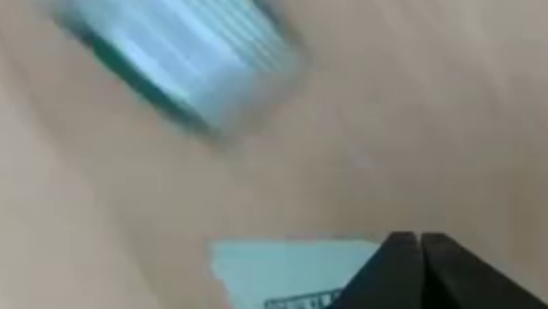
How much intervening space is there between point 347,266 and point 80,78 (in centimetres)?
8.9

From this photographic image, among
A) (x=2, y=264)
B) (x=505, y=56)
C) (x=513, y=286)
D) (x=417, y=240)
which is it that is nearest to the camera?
(x=513, y=286)

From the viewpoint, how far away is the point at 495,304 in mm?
75

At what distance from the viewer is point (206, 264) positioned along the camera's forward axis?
0.171 metres

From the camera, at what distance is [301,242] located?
0.161 metres

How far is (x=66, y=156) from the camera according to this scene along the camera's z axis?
7.31 inches

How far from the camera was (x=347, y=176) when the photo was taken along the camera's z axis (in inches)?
6.24

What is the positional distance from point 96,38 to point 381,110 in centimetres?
8.0

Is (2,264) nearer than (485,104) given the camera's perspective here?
No

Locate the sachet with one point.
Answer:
(279, 298)

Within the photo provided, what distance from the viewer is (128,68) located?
17.8 centimetres

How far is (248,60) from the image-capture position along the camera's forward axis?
6.54 inches

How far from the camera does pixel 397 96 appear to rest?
155mm

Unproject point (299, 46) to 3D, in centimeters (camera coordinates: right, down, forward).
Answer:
(0.7, -2.7, 16.2)

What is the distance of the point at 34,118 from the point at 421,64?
0.109m

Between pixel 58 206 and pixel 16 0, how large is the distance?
5.9cm

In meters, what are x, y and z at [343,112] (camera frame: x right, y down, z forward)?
(0.018, -0.010, 0.159)

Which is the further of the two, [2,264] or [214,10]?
[2,264]
